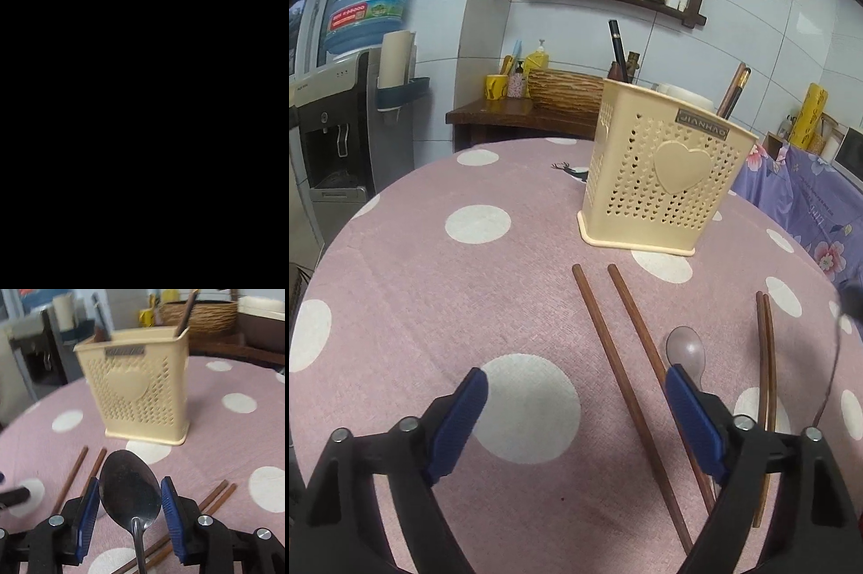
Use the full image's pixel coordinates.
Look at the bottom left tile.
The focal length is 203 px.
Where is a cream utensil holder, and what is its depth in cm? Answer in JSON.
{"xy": [140, 396], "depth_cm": 25.7}
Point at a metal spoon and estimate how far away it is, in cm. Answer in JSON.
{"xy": [131, 484], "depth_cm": 12.0}
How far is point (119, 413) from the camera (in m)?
0.294
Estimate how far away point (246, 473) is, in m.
0.222
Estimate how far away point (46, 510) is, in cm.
23.4
